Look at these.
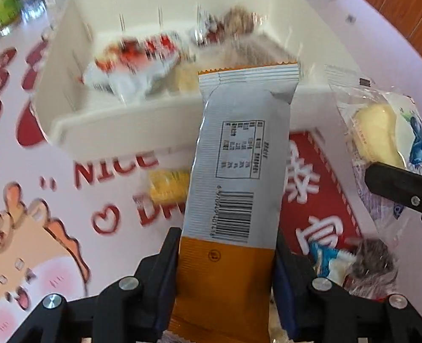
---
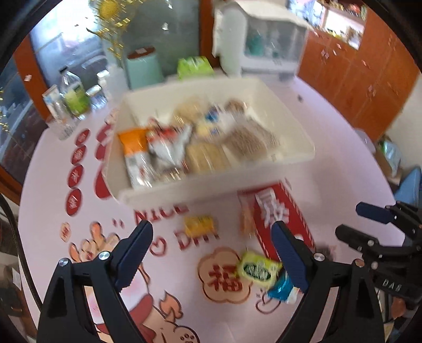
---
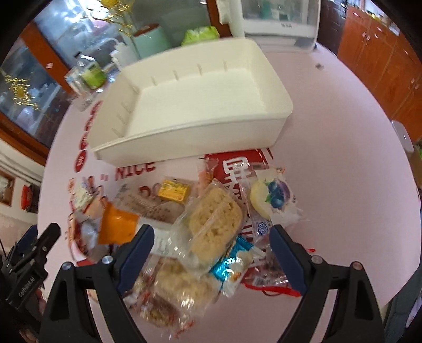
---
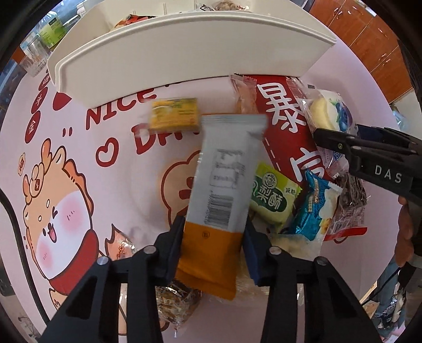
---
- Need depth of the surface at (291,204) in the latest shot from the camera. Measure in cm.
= 12
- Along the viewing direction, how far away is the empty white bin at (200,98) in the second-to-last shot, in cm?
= 30
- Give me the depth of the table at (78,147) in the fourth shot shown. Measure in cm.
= 14
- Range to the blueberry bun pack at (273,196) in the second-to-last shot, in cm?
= 18
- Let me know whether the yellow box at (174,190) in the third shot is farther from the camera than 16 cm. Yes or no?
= Yes.
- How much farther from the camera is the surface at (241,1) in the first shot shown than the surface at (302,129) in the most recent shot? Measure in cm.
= 19
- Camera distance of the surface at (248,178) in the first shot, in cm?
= 10
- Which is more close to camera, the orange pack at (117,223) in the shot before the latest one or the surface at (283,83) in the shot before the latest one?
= orange pack at (117,223) in the shot before the latest one
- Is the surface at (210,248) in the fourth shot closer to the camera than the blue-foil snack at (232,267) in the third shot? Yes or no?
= Yes.
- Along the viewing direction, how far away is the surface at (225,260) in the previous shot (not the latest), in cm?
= 18
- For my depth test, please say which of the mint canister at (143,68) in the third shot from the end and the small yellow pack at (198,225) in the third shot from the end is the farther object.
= mint canister
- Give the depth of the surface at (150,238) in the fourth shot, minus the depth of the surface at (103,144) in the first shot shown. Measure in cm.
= -10
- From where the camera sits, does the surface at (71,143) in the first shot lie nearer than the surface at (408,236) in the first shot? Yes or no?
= Yes.
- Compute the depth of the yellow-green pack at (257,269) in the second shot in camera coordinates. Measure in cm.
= 19
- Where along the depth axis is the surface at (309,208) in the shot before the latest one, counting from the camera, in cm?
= 20
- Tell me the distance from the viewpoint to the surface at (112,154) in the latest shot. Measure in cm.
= 14
